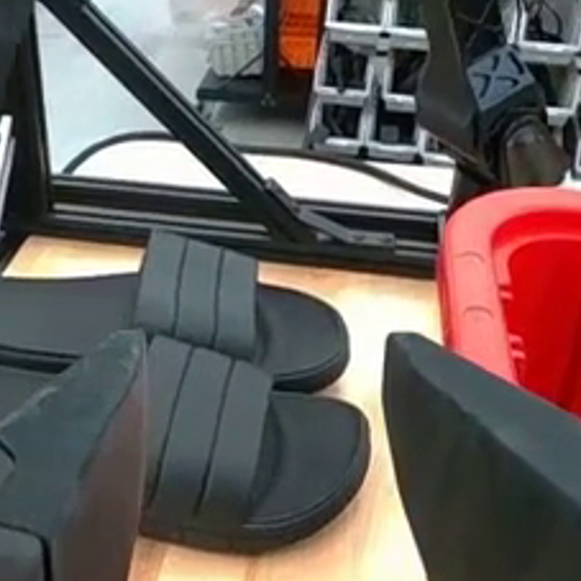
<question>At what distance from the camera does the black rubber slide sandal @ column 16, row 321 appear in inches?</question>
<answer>I'd say 21.0 in.</answer>
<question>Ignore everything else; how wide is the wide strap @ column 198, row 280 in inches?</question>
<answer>Probably around 2.9 in.</answer>
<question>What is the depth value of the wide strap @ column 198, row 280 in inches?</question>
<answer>I'd say 20.6 in.</answer>
